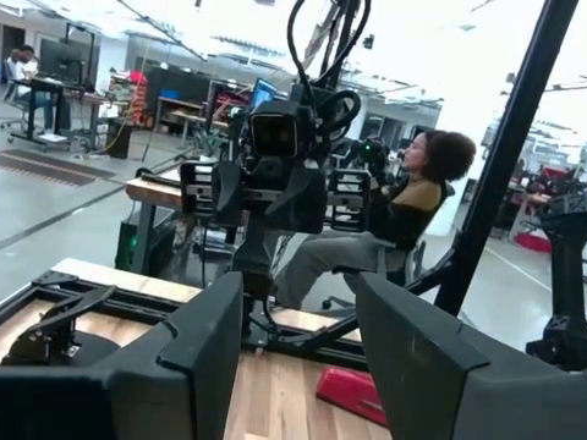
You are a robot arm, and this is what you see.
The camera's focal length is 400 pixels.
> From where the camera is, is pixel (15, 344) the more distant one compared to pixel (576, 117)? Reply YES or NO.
NO
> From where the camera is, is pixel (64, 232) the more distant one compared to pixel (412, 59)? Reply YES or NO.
NO
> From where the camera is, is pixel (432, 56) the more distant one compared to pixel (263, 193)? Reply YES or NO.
YES
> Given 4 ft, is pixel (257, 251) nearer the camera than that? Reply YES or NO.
YES
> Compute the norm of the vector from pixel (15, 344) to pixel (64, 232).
10 ft
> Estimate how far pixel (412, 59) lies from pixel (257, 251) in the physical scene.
16 ft
